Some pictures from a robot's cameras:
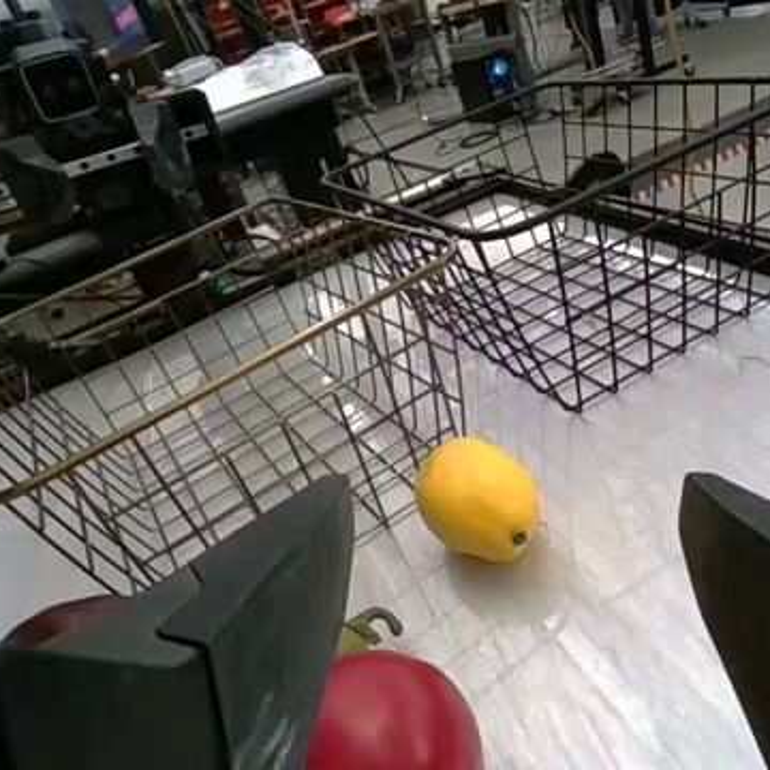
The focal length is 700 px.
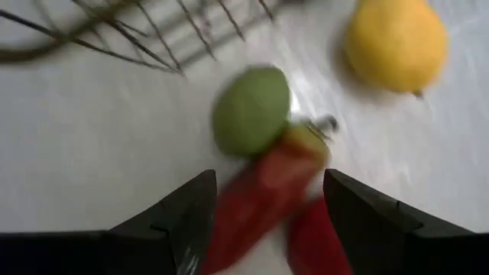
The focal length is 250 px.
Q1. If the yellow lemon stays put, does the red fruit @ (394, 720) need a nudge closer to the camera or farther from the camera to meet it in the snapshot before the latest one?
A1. farther

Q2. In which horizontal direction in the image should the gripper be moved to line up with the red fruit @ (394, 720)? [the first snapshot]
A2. left

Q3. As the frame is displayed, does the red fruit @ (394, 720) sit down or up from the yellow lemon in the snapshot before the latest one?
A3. down

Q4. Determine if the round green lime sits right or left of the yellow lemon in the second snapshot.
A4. left

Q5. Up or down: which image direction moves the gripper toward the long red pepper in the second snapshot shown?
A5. down

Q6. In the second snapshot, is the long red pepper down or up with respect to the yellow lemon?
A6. down

